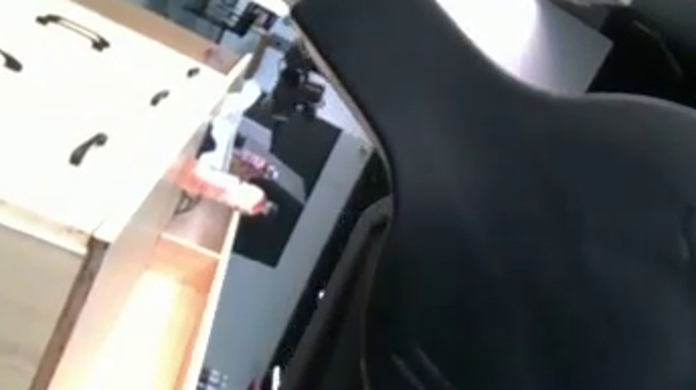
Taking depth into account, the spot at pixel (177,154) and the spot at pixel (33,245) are 15.0 in apart.
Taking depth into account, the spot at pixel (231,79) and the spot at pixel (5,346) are 38.1 in apart.
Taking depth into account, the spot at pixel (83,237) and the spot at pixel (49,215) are 1.4 in apart.
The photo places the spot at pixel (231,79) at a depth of 62.4 in.
